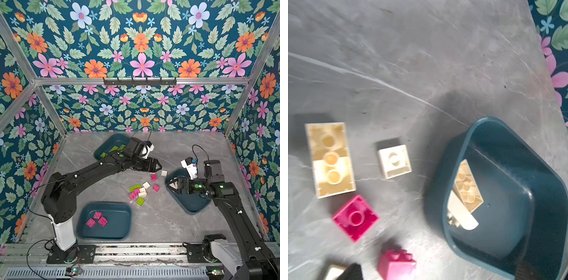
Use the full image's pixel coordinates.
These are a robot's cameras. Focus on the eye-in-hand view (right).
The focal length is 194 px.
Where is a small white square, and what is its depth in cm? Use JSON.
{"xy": [394, 161], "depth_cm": 22.5}
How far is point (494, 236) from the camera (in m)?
0.315
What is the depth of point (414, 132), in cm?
25.6
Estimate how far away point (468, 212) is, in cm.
25.1
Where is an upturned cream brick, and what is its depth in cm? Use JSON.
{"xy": [330, 159], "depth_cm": 18.4}
